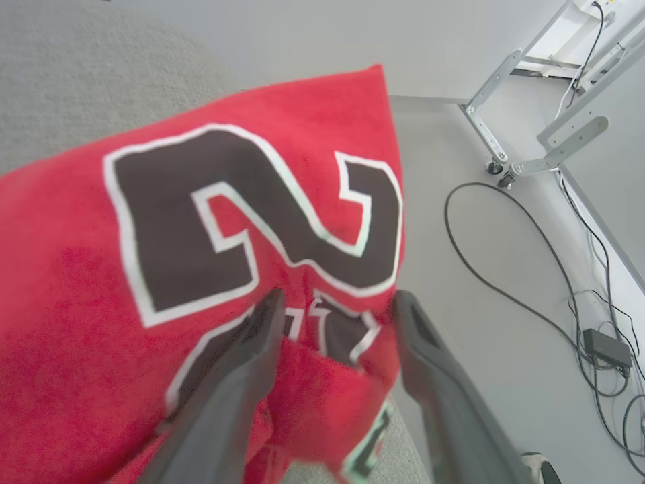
Depth reading at the spot at [92, 115]?
203mm
Depth reading at the spot at [6, 35]?
214mm
Depth reading at the spot at [18, 126]?
181mm
Depth reading at the spot at [23, 134]?
180mm
Depth reading at the spot at [87, 34]?
242mm
Depth reading at the spot at [572, 460]?
543mm
Report the depth value at the spot at [7, 95].
188mm
